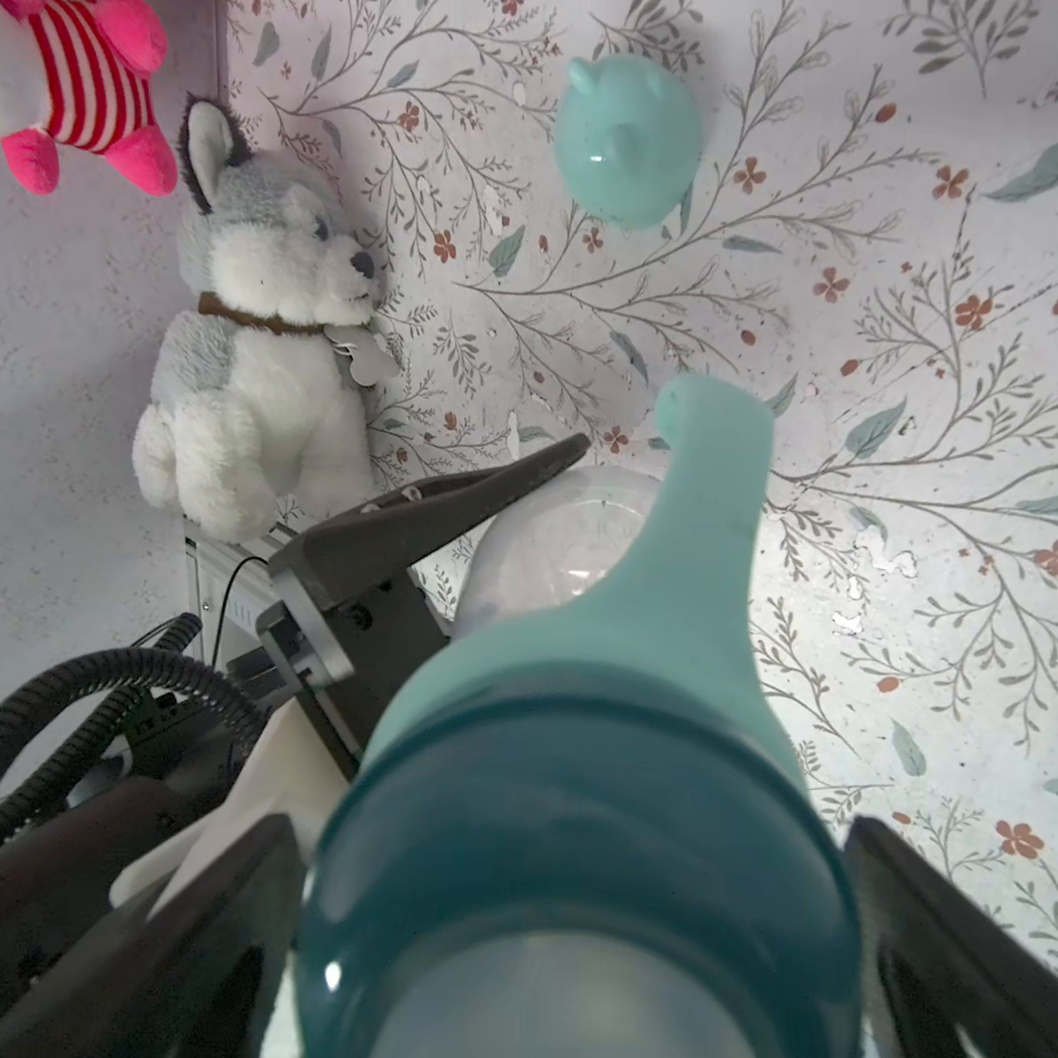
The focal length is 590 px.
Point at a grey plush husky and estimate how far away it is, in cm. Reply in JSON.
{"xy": [263, 350], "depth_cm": 37.1}
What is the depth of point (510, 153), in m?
0.343
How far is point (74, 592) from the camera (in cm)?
57.4
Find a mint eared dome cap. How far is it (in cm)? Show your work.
Position in the image: (629, 138)
Edges: (553, 123), (698, 161)
Apparent size = √((698 − 553)² + (161 − 123)²) = 150 px
Physical size ≈ 7.0 cm
Depth = focal length × physical size / apparent size = 590 × 7.0 / 150 = 27.5 cm
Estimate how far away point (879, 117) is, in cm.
25.1
